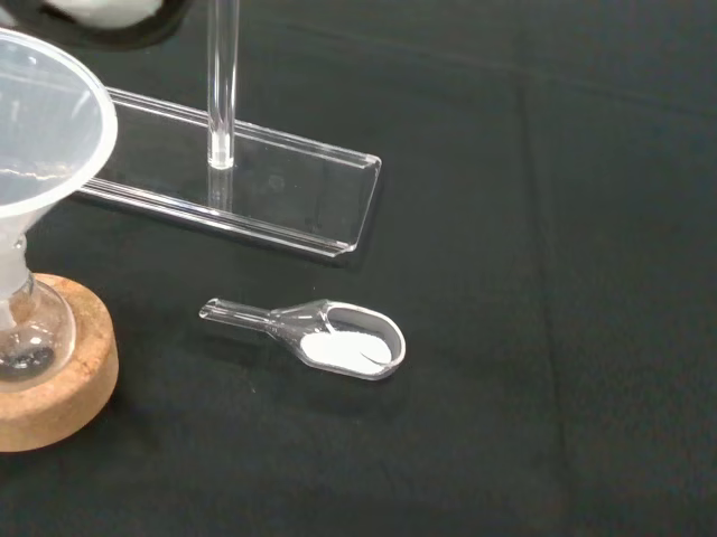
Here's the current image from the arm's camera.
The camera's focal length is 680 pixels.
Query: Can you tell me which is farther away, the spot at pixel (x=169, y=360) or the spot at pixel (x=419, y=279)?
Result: The spot at pixel (x=419, y=279).
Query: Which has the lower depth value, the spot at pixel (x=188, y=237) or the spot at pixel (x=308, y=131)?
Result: The spot at pixel (x=188, y=237).
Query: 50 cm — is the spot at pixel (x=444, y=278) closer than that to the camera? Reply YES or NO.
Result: YES.
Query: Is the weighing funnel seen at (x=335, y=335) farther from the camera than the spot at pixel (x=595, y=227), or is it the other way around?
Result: The spot at pixel (x=595, y=227).
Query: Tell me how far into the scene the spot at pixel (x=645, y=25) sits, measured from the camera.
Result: ~71.0 cm.
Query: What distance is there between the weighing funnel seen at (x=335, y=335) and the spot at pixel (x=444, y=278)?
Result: ~9.3 cm.
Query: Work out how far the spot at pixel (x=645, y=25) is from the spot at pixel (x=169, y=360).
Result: ~61.4 cm.
